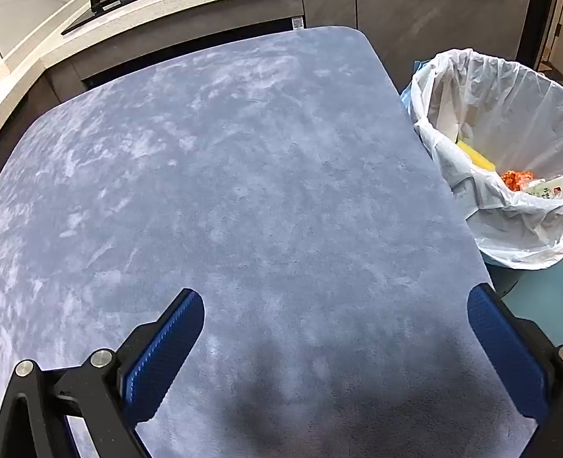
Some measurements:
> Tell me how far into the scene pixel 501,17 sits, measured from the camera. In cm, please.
Roughly 56.1cm.
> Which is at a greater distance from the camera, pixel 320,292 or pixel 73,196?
Pixel 73,196.
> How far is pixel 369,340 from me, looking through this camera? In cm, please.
Roughly 18.4cm.
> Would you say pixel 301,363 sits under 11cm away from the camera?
No.
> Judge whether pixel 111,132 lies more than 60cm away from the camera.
No.
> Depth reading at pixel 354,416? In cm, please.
Roughly 16.2cm.
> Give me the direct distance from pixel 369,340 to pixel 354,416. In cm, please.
Roughly 4.9cm.
